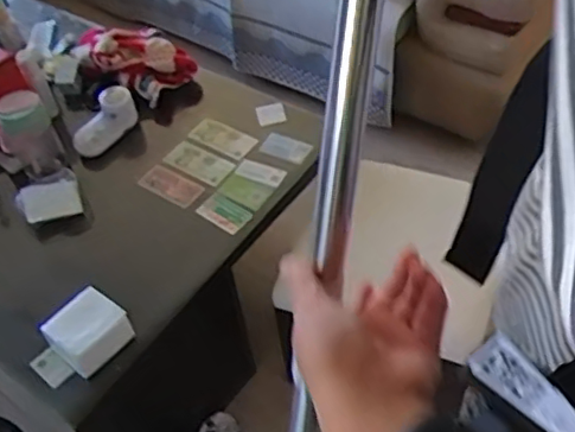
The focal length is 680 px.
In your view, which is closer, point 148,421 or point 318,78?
point 148,421

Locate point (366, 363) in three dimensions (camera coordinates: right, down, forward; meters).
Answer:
(0.044, 0.081, 0.376)

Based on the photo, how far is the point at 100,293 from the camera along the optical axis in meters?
1.036

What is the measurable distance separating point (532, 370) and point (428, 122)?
1.378 metres

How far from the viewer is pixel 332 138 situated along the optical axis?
0.405 metres

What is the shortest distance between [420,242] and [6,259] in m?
0.784

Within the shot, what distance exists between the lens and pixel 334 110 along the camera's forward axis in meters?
0.396

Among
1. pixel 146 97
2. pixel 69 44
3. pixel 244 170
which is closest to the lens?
pixel 244 170

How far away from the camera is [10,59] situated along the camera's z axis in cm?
123.7

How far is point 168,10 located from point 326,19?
637 mm

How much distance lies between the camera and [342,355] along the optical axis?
1.239 feet

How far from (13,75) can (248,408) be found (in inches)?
30.54

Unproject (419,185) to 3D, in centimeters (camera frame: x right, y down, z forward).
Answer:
(25.6, -5.9, 132.9)

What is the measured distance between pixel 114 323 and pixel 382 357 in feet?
2.251

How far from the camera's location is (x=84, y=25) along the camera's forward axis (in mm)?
1581

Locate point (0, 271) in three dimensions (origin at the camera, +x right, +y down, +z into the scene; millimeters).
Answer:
(-525, 101, 1248)

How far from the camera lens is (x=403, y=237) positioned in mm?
1339

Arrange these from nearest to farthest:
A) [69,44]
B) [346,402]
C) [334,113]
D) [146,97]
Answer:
[346,402], [334,113], [146,97], [69,44]

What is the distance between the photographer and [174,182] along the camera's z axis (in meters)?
1.246

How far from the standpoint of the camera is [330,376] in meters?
0.366

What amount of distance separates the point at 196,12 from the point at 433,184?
1.106 m

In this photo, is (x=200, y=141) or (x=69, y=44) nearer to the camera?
(x=200, y=141)

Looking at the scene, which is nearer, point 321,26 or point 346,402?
point 346,402
